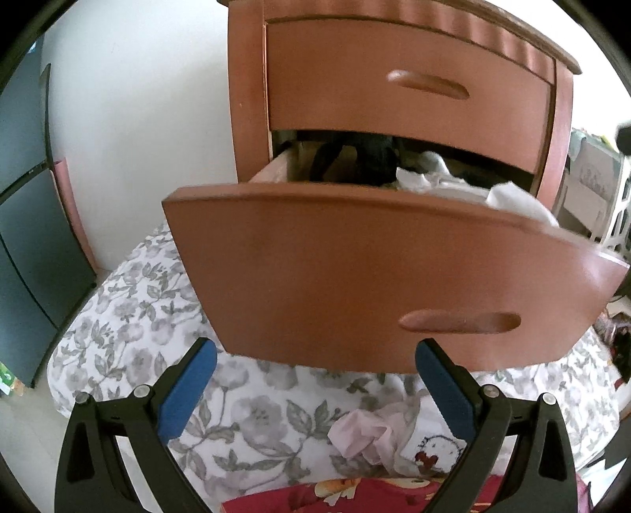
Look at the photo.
### i need the depth for the grey floral sheet at (130, 316)
a) 0.343 meters b) 1.828 meters c) 1.046 meters d) 0.599 meters
a

### camera to point (108, 246) distance pls
a) 1.778 meters b) 1.021 meters
b

### Is it the case that point (150, 220) lies farther from the camera than point (129, 371)?
a) Yes b) No
a

### Depth-wise, which is further back, point (115, 188) or point (183, 319)?
a) point (115, 188) b) point (183, 319)
a

### I need to know: is point (177, 168) over 0.4 meters from the camera?
a) No b) Yes
b

### Can you estimate how far point (150, 220) is from the grey floral sheet at (130, 316)?
a) 3.144 meters b) 0.330 meters c) 1.483 meters d) 0.699 meters
d

### Tell me how far into the scene point (499, 246) sits, measured from the camera.
a) 0.086 meters b) 0.466 meters c) 0.152 meters d) 0.266 meters
a

